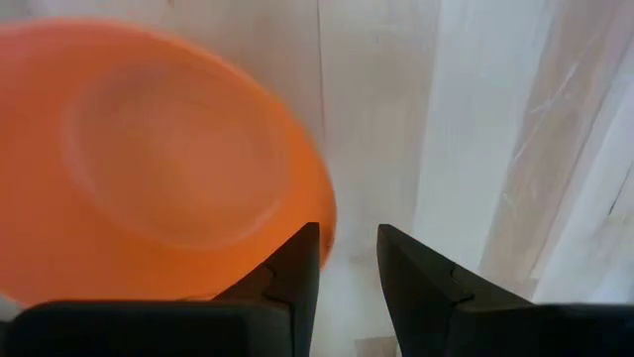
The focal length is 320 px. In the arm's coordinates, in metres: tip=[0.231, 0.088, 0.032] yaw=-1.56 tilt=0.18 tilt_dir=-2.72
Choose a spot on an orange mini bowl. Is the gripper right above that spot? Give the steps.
Orange mini bowl: at (158, 159)
Going straight down, the gripper lands at: (339, 174)
Offset right in the image ≈ -0.076 m
Offset up in the image ≈ 0.012 m
Image right, in the arm's axes = (cos(yaw), sin(yaw)) = (cos(-1.56), sin(-1.56)) = (0.011, -1.000)
Image up, in the arm's axes = (-sin(yaw), cos(yaw)) = (1.000, 0.011)
Move = offset right × image right + offset up × image up = -0.076 × (0.011, -1.000) + 0.012 × (1.000, 0.011) = (0.011, 0.076) m
Goal = tip + move = (0.231, 0.088) + (0.011, 0.076) = (0.242, 0.164) m
Distance to move = √(0.011² + 0.076²) = 0.077 m
Lined up (within 0.02 m)? 0.077 ≥ 0.02, so no
